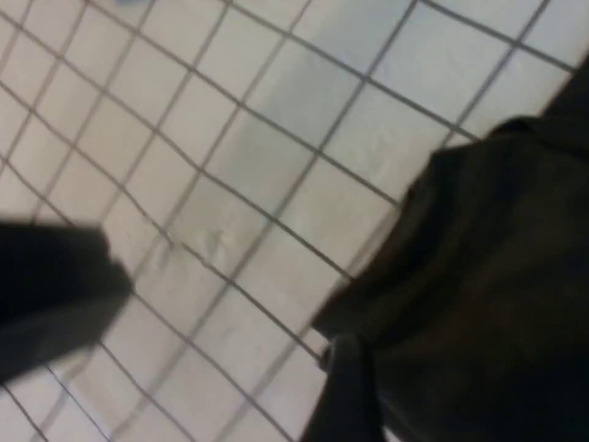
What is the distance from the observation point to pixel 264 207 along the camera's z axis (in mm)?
267

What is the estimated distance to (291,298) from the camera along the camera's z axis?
25.8 cm

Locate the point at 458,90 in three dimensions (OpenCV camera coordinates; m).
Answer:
(0.065, -0.052, 0.221)

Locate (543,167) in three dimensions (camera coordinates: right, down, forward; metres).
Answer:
(0.092, -0.020, 0.206)

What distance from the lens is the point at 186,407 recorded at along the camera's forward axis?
289mm

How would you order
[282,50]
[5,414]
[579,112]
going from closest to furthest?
[579,112]
[282,50]
[5,414]

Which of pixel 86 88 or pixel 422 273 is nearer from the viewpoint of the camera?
pixel 422 273

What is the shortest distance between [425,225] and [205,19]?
0.164 m

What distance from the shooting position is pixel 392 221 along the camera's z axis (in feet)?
0.763

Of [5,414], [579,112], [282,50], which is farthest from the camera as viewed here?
[5,414]

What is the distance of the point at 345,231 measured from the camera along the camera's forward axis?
0.806 ft

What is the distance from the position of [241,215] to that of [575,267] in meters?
0.149

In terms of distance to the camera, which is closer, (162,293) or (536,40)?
(536,40)

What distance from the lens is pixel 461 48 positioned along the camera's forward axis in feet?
0.722

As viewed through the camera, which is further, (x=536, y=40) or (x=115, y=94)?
(x=115, y=94)

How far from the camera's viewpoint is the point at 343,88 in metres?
0.247

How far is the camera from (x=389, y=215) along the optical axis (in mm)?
234

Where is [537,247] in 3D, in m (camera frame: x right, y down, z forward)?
(0.090, 0.010, 0.205)

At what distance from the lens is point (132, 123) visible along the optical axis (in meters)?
0.321

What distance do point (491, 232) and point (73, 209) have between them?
246 millimetres

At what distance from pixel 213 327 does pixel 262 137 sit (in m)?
0.098

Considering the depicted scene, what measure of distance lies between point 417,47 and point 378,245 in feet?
0.271

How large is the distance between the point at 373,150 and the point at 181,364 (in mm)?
150
